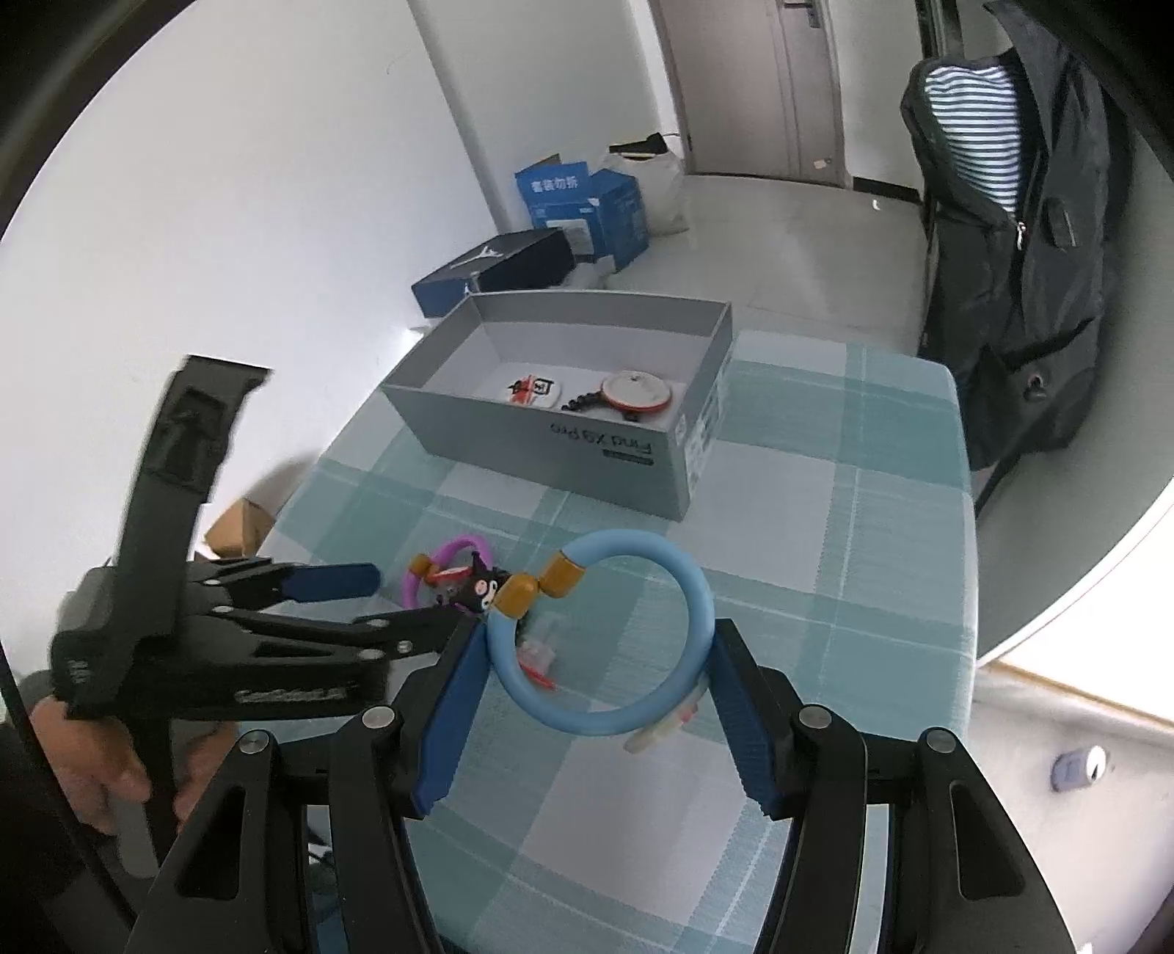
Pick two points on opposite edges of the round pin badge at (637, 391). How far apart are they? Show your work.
Real size ≈ 4.1 cm
Endpoints: (601, 391), (671, 391)
Apparent size = 671 - 601 = 70 px
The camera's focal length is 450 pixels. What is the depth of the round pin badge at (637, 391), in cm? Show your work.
Distance = focal length × real size / apparent size = 450 × 4.1 / 70 = 26.4 cm
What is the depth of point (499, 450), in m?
0.238
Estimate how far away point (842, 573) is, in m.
0.178
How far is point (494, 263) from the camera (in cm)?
90.5
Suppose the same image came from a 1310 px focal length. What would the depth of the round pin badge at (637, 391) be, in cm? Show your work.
Distance = focal length × real size / apparent size = 1310 × 4.1 / 70 = 76.7 cm
